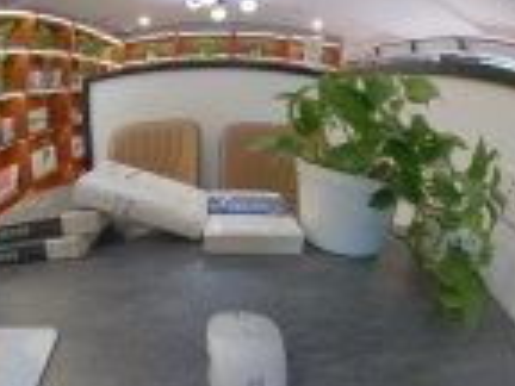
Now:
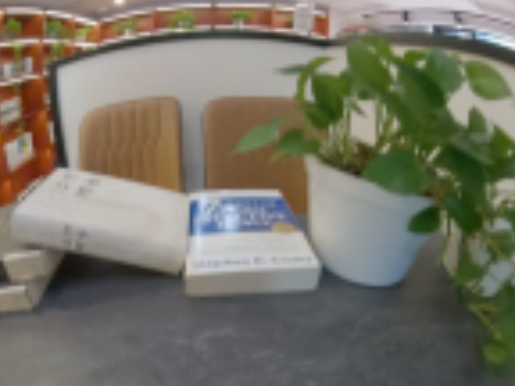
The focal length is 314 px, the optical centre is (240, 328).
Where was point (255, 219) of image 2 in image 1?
[258, 208]
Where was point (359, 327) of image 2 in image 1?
[333, 276]
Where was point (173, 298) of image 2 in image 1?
[193, 253]
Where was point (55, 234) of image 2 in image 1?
[108, 200]
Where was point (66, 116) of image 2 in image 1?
[96, 130]
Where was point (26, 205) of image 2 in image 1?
[86, 178]
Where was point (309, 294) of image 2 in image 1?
[295, 256]
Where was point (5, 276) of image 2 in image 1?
[59, 231]
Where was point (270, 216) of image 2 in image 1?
[269, 206]
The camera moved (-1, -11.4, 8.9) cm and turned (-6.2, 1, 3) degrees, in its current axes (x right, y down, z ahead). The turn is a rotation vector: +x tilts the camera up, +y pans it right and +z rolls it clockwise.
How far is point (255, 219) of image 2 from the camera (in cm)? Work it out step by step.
Match in image 1: (258, 208)
Lens distortion: too large to triangulate
Estimated depth ≈ 38.3 cm
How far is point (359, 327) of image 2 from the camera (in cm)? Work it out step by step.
Match in image 1: (333, 276)
Lens distortion: too large to triangulate
Estimated depth ≈ 29.9 cm
